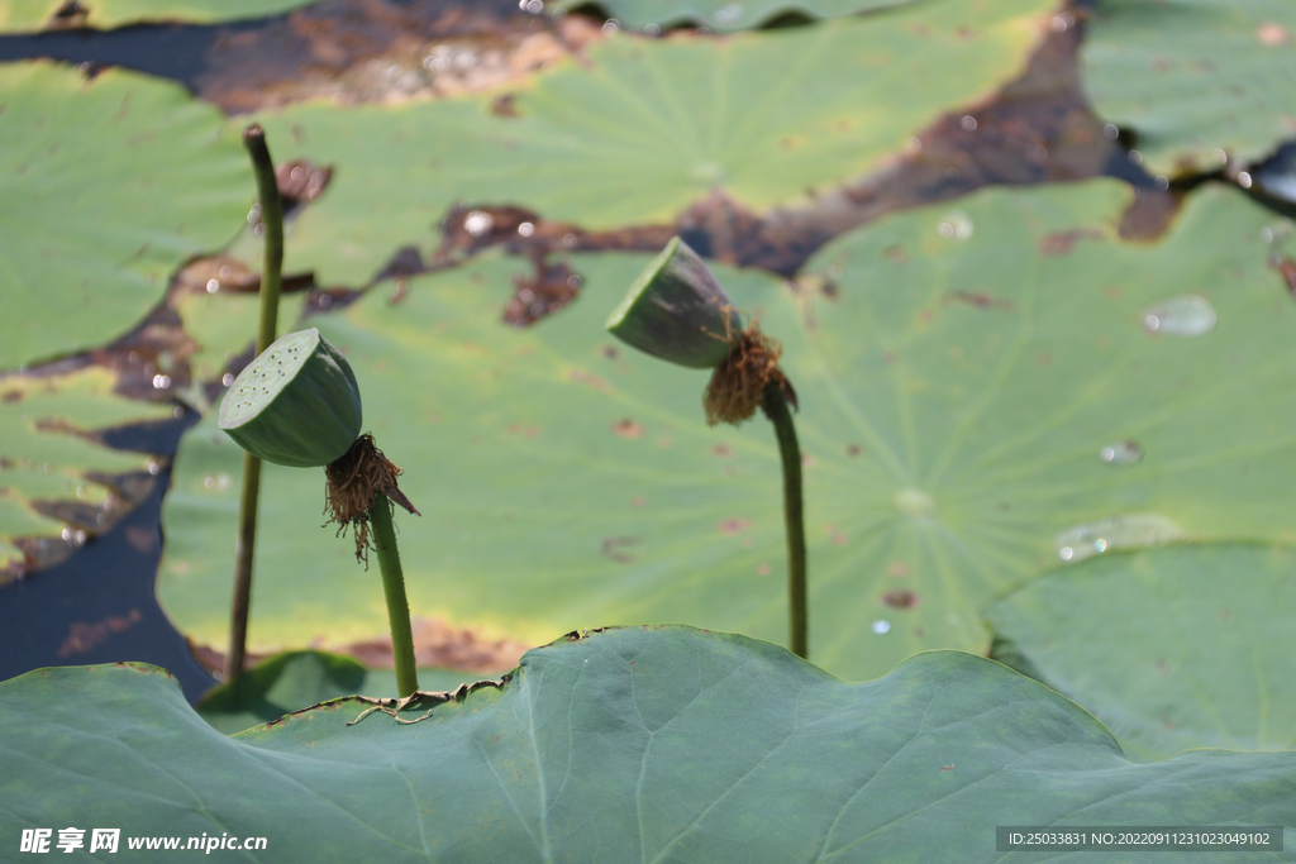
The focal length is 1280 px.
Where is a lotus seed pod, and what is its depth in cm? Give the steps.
Position in the image: (294, 402)
Endpoints: (229, 435), (355, 373)
Span in pixels = √((355 - 229)² + (435 - 373)²) = 140 px
True span ≈ 6.8 cm
Distance = focal length × true span / span in pixels = 1280 × 6.8 / 140 = 62.2 cm
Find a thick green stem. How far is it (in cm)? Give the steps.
Position in the image: (265, 340)
Endpoints: (233, 679), (265, 135)
Span in pixels = √((265 - 233)² + (679 - 135)²) = 545 px
True span ≈ 33.1 cm
Distance = focal length × true span / span in pixels = 1280 × 33.1 / 545 = 77.7 cm
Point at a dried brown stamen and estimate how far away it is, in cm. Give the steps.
Position in the image: (361, 491)
Endpoints: (356, 558), (368, 433)
Span in pixels = √((368 - 356)² + (558 - 433)²) = 126 px
True span ≈ 6.5 cm
Distance = focal length × true span / span in pixels = 1280 × 6.5 / 126 = 66.0 cm
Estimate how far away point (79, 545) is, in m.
1.053
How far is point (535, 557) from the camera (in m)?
1.020
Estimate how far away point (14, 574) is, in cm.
102.9
